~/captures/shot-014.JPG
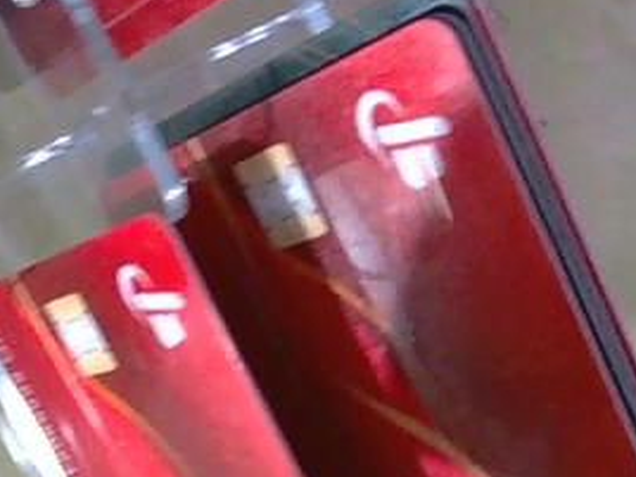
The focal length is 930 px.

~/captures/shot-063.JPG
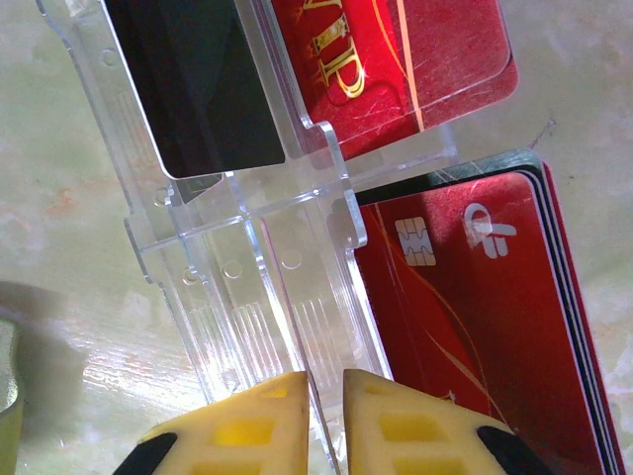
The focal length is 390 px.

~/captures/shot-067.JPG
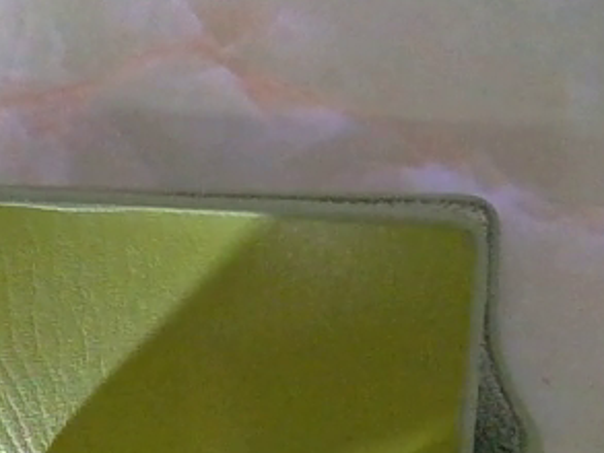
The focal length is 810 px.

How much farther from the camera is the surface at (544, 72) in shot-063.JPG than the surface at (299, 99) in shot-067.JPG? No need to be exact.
0.06 meters.
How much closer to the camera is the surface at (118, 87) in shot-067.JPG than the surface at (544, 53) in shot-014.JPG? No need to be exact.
0.10 meters.
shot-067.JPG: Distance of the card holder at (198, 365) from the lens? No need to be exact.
0.09 meters.
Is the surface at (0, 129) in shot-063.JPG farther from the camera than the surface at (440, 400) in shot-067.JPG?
Yes.
